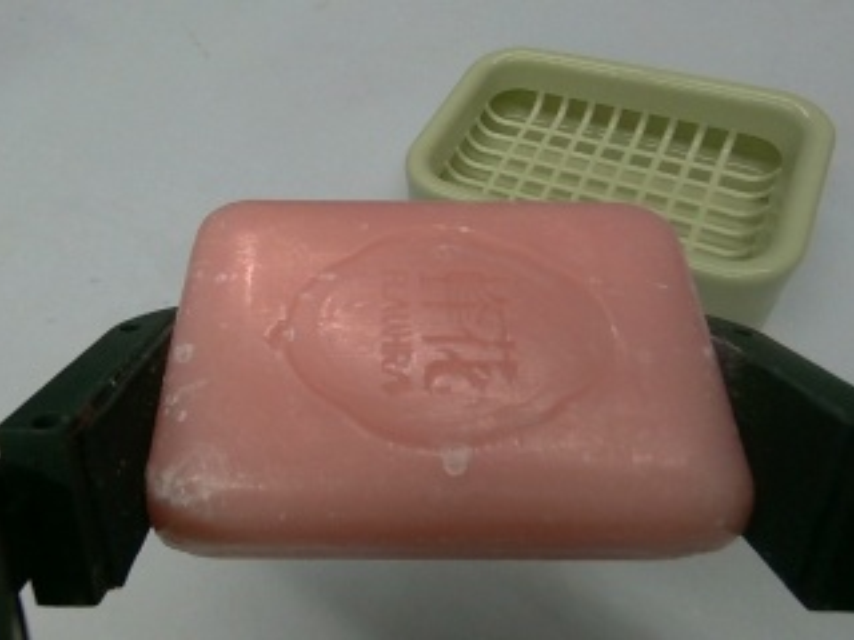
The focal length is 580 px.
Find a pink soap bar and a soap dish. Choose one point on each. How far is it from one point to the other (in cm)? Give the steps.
Pink soap bar: at (449, 382), depth ≈ 7.3 cm
Soap dish: at (625, 161), depth ≈ 20.7 cm
Difference across the image ≈ 10.3 cm
Depth difference = 20.7 - 7.3 = 13.4 cm
Total distance = √(difference across the image² + depth difference²) = √(10.3² + 13.4²) = 16.9 cm
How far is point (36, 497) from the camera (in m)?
0.064
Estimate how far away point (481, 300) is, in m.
0.079
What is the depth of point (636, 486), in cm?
6.7
